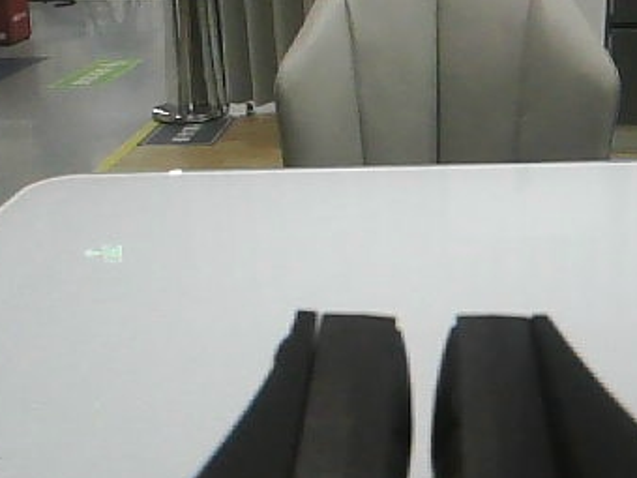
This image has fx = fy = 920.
pixel (403, 283) depth from viewpoint (cm) ... 63.4
pixel (237, 437) z-depth (cm) ... 9.4
pixel (323, 109) depth (cm) ... 121.0
pixel (250, 231) camera distance (cm) ... 74.1
camera range to pixel (274, 250) (cm) ... 70.3
pixel (471, 340) camera distance (cm) ... 10.9
straight-line distance pixel (323, 109) to pixel (471, 340) (cm) ... 111.6
